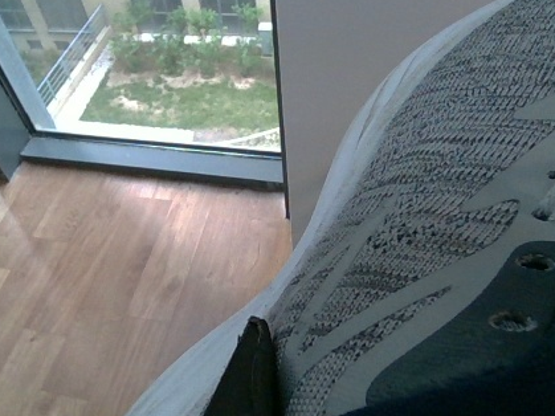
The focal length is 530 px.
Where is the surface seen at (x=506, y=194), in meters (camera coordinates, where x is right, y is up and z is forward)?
(0.041, 0.002, 0.098)

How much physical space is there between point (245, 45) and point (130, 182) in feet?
1.495

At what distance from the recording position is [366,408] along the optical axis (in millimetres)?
63

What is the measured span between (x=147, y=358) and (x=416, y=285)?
0.968 metres

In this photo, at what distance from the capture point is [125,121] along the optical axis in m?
1.338

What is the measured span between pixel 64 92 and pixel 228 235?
0.589 meters

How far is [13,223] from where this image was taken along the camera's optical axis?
123.9 centimetres

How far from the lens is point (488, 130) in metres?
0.116

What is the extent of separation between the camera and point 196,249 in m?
1.138

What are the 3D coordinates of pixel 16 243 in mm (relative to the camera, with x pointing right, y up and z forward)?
(-618, -83, 1195)

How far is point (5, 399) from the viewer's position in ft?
3.091

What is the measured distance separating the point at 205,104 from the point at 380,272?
1174 millimetres

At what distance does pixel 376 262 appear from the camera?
0.311 ft

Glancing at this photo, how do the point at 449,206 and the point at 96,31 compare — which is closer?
the point at 449,206

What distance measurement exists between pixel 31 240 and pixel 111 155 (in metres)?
0.286

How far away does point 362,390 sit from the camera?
2.71 inches

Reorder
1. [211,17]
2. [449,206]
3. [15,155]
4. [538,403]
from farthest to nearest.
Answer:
[15,155], [211,17], [449,206], [538,403]

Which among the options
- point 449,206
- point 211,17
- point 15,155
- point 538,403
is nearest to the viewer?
point 538,403

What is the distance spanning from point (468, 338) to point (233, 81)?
1135 mm

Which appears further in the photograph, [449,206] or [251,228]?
[251,228]

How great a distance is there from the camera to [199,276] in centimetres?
109.1

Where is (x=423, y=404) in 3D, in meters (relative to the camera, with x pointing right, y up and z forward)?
(0.017, -0.023, 0.062)

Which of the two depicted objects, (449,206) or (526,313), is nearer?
(526,313)
